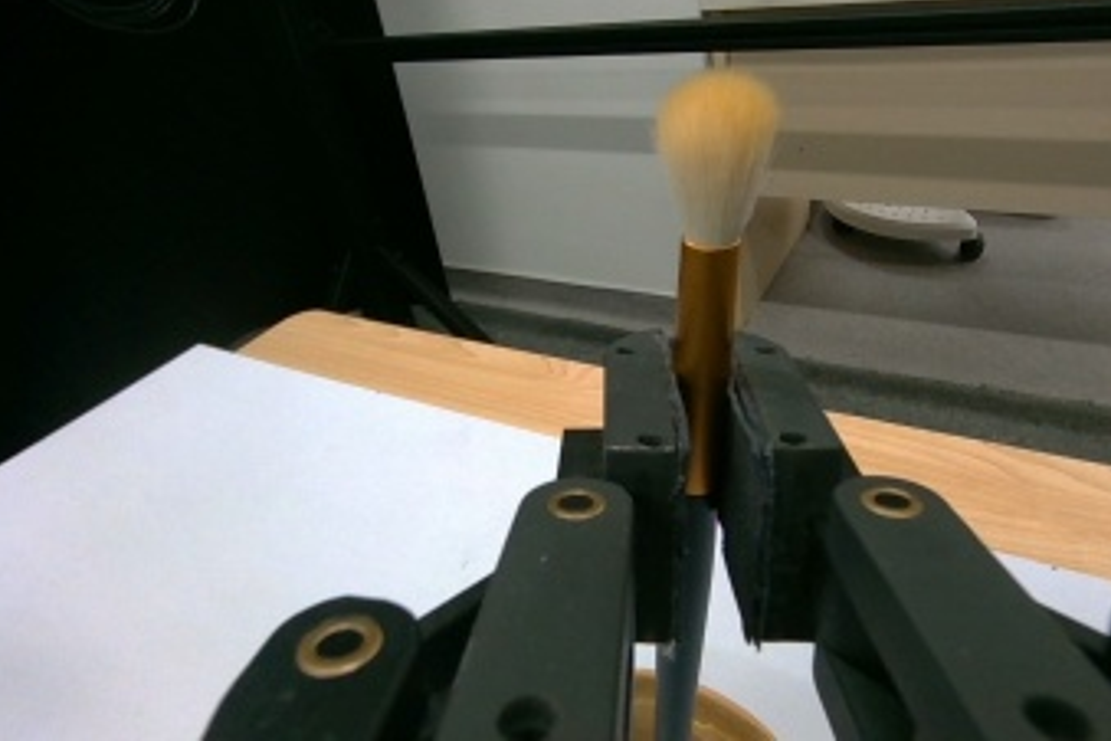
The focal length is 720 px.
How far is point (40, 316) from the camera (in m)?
1.045
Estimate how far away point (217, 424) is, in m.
0.474
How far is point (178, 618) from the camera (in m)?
0.340
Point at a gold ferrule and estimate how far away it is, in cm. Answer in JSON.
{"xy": [709, 270], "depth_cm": 9.1}
